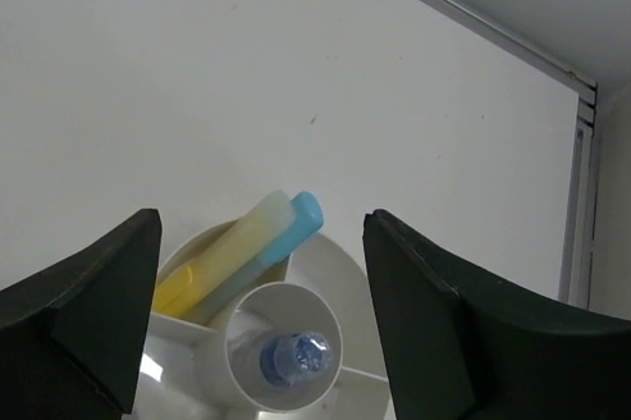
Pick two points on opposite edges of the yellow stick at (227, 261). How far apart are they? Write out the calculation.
Actual size: about 1.9 cm
Edges: (214, 245), (235, 270)
Apparent size = sqrt((235 - 214)^2 + (270 - 245)^2) = 33 px
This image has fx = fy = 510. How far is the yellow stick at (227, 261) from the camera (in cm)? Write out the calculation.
Distance from the camera = focal length * actual size / apparent size = 510 * 1.9 / 33 = 29.4 cm
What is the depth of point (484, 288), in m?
0.09
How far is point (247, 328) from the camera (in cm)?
26.7
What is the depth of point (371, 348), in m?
0.30
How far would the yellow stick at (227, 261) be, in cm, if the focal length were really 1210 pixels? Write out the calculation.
Distance from the camera = focal length * actual size / apparent size = 1210 * 1.9 / 33 = 69.7 cm
